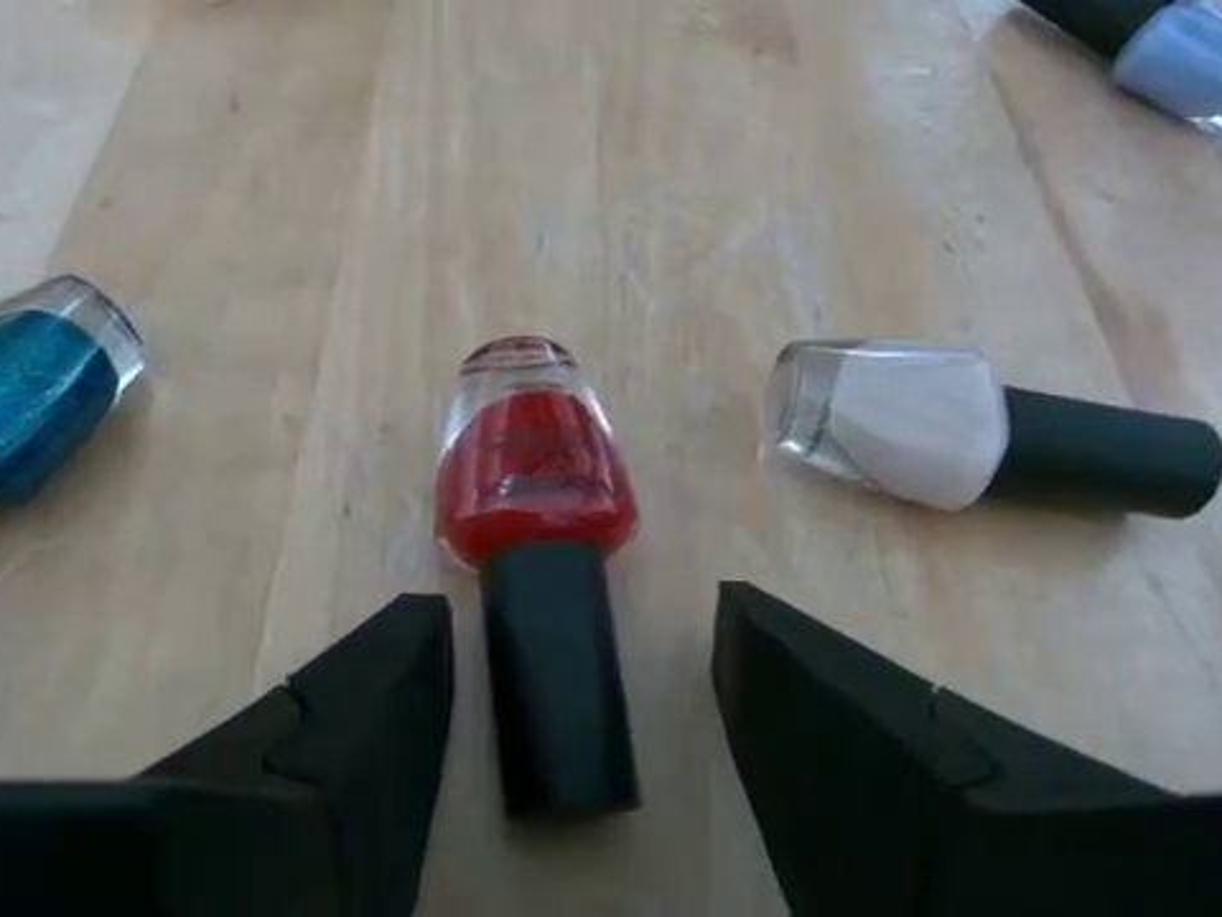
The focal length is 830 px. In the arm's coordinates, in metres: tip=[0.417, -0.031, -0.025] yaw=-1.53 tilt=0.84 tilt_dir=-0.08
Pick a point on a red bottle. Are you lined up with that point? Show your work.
Red bottle: pixel (538, 485)
Where the gripper would land if it went straight down: (574, 610)
Error right in the picture ≈ -0.007 m
Error up in the picture ≈ 0.012 m
Picture right, in the arm's axes = (cos(yaw), sin(yaw)) = (cos(-1.53), sin(-1.53)) = (0.041, -0.999)
Picture up, in the arm's axes = (-sin(yaw), cos(yaw)) = (0.999, 0.041)
Move = error right × picture right + error up × picture up = -0.007 × (0.041, -0.999) + 0.012 × (0.999, 0.041) = (0.012, 0.007) m
Target = tip + move = (0.417, -0.031) + (0.012, 0.007) = (0.429, -0.024) m
Length of the move = √(0.012² + 0.007²) = 0.014 m
Lined up (within 0.02 m)? 0.014 < 0.02, so yes
